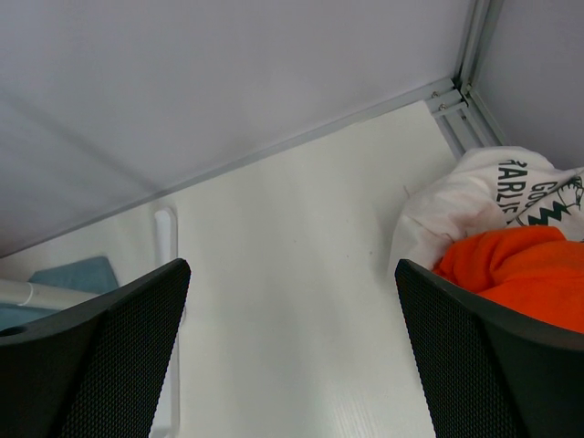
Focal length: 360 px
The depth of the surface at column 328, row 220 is 579 millimeters.
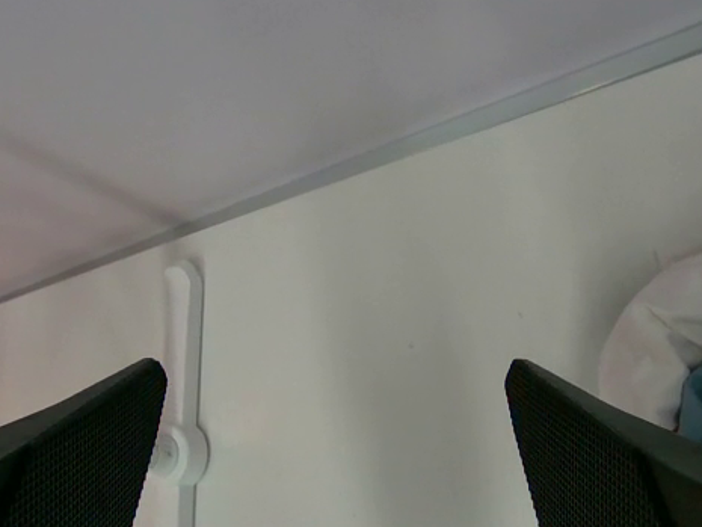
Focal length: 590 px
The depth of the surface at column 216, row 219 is 616 millimeters.
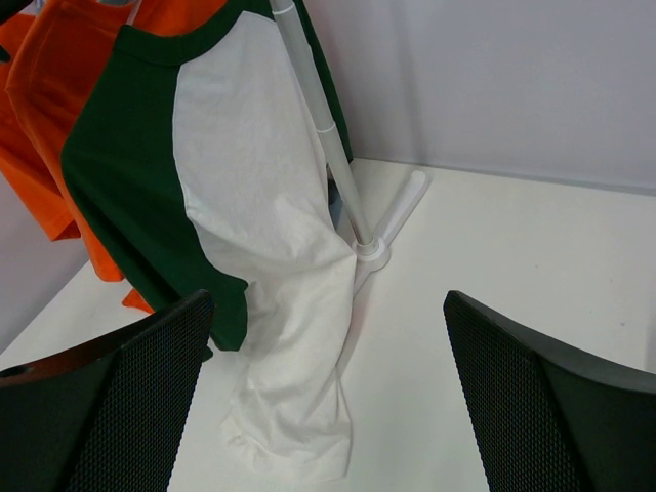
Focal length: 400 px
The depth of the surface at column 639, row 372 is 75 millimeters.
